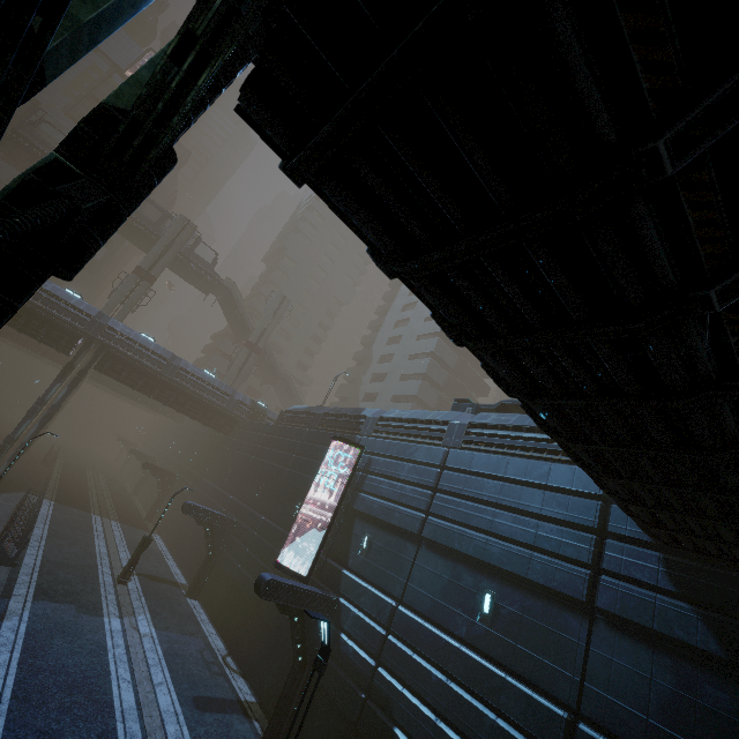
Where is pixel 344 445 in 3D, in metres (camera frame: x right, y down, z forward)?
(-1.39, 4.23, 20.69)

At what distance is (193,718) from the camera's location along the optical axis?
1260cm

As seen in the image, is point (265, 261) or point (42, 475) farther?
point (265, 261)

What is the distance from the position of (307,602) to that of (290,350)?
54.8 meters

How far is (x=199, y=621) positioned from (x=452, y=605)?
15625 mm

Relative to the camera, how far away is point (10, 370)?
67938 millimetres

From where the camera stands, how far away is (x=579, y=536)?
10328 millimetres

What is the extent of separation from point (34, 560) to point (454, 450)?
21401 millimetres

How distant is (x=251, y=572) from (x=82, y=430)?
2898 inches

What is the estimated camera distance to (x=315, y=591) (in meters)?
14.3

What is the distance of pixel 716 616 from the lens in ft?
25.6

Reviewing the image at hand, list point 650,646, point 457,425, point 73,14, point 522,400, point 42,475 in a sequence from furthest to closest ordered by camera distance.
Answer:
point 42,475 → point 457,425 → point 650,646 → point 522,400 → point 73,14

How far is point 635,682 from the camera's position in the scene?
26.9 ft

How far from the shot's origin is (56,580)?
17.5 m

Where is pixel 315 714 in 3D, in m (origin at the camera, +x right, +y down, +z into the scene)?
(-1.92, 12.33, 13.22)

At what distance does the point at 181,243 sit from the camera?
42.4 m

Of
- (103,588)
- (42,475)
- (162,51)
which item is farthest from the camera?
(42,475)

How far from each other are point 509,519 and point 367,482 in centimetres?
738

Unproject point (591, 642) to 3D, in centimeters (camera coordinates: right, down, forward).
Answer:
(547, 672, 909)

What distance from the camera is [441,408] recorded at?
44000 mm

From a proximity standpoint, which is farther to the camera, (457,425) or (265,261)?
(265,261)

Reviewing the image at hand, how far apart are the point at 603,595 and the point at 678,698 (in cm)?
204

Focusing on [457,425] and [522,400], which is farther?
[457,425]
